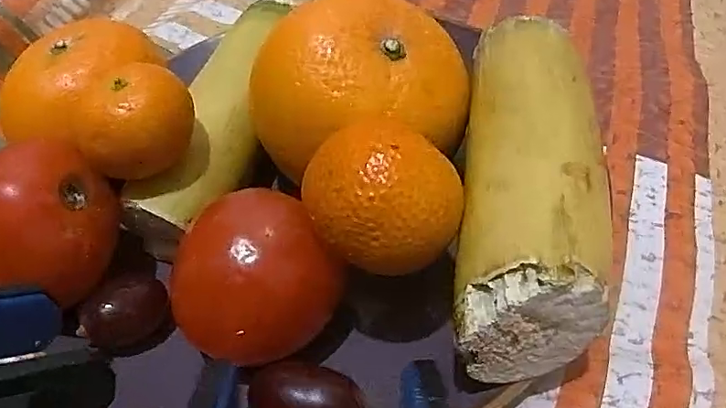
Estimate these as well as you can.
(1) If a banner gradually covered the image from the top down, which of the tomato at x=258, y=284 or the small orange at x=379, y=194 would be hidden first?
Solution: the small orange
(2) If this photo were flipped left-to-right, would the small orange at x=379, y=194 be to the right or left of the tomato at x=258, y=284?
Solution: left
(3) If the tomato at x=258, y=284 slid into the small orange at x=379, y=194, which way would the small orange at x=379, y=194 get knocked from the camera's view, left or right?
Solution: right
